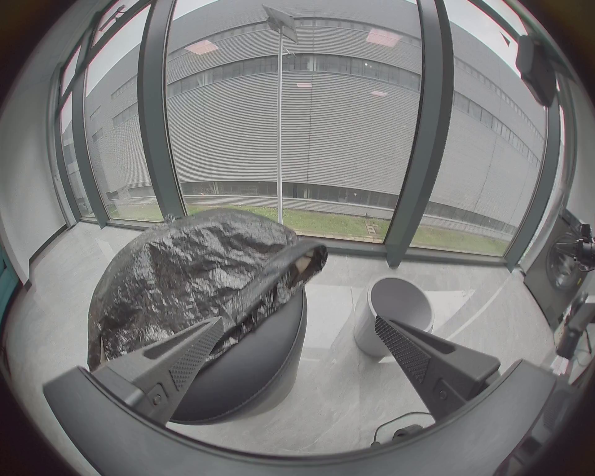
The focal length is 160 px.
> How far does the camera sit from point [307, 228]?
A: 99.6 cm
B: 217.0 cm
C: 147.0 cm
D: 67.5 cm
A
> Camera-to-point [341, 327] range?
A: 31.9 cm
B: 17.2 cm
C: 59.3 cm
C
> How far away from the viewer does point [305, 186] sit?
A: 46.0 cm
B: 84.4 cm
B
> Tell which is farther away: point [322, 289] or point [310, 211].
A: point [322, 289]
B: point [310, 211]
B
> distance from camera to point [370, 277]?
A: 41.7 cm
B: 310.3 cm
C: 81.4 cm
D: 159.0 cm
C
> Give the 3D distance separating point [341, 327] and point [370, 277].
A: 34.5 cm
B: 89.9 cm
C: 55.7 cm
A
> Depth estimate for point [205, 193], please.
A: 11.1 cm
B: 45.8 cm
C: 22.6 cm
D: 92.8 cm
D
